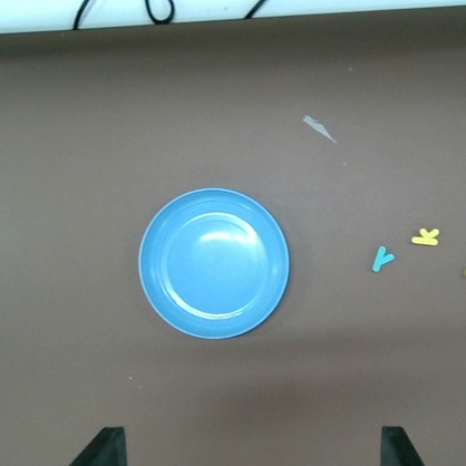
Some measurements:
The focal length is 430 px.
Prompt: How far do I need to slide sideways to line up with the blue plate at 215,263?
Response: About 8.0 cm left.

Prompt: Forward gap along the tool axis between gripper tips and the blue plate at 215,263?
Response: Roughly 42.5 cm.

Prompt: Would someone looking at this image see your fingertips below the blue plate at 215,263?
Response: Yes.

